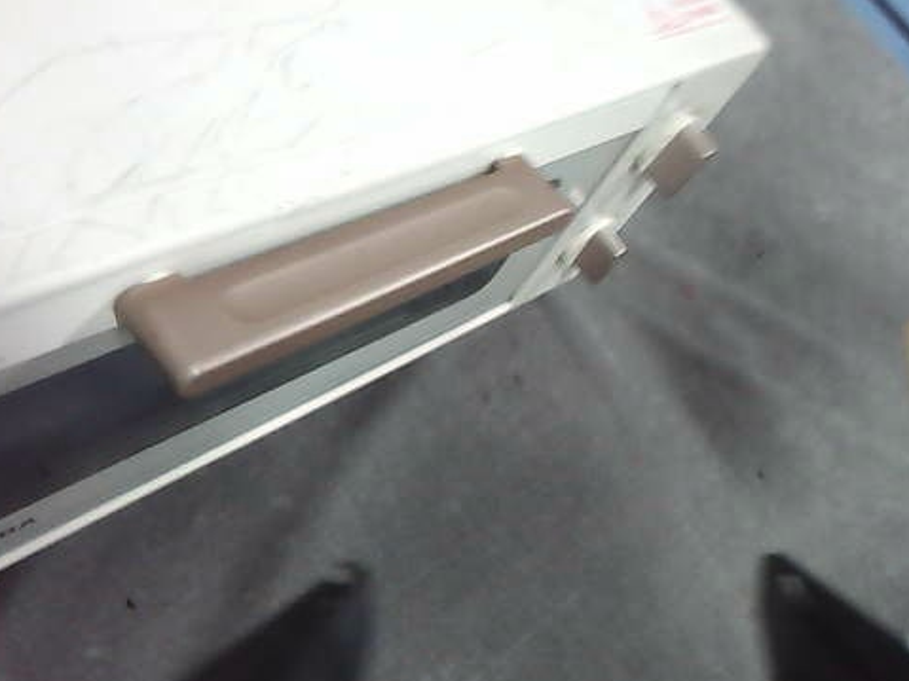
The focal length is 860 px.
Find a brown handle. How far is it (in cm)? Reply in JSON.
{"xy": [213, 327], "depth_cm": 20.3}
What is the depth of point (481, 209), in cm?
25.9
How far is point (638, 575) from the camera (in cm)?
45.4
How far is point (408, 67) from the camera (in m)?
0.256
